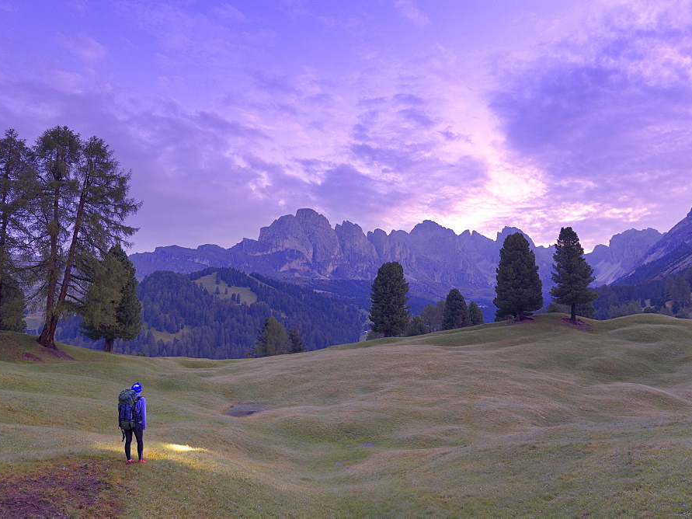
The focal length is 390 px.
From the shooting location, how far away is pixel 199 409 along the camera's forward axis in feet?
108

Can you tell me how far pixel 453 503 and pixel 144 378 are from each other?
3392 cm

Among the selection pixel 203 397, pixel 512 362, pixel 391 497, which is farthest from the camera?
pixel 512 362

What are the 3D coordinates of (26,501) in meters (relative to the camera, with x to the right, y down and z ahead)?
(-8.78, 6.66, 10.55)

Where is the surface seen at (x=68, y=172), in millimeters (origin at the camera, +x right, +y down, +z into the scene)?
(-29709, -9243, 41187)

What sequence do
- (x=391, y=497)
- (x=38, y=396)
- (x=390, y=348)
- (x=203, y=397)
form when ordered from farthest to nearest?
(x=390, y=348), (x=203, y=397), (x=38, y=396), (x=391, y=497)

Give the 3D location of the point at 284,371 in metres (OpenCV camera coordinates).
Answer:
(-7.85, 14.38, 49.53)

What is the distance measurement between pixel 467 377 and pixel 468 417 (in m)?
12.6

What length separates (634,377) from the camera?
4569 centimetres

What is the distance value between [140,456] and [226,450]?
882 cm

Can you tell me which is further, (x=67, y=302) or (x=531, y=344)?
(x=531, y=344)

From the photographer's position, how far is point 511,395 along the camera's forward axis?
37.4 m

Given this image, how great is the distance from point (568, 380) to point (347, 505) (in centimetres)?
3611

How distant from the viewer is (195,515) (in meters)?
12.5

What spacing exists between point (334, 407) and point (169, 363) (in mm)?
32328

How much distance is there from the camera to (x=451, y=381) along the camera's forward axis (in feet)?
139

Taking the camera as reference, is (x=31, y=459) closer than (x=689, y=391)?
Yes

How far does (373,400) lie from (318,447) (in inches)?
436

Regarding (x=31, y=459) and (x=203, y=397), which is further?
(x=203, y=397)

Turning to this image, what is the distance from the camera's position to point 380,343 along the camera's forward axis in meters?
72.8

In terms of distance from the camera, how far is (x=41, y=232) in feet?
131

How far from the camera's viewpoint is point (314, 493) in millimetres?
17519

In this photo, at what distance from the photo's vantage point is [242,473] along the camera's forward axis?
17097 millimetres
